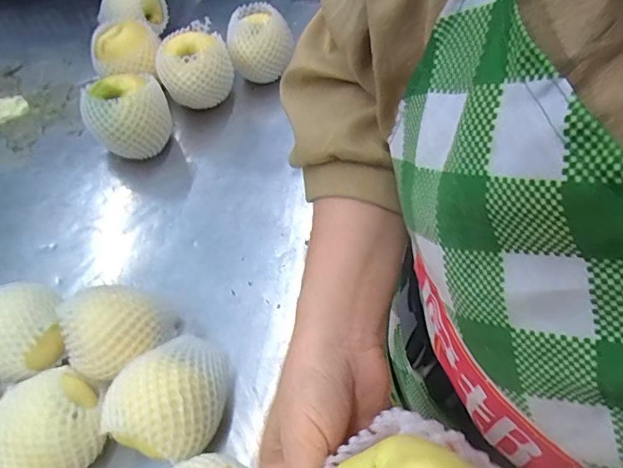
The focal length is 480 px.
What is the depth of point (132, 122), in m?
0.556
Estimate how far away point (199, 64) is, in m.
0.606
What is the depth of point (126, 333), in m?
0.415
